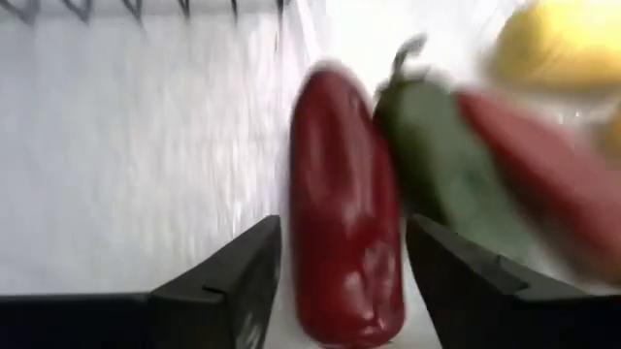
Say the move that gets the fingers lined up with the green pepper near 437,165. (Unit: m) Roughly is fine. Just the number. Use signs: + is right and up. (+0.04, +0.01)
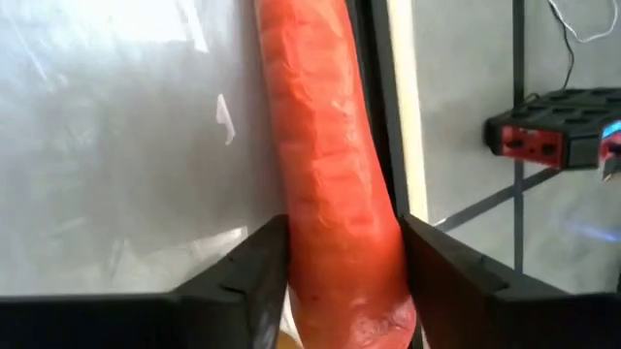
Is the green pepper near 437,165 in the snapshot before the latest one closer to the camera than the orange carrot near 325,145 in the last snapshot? No.
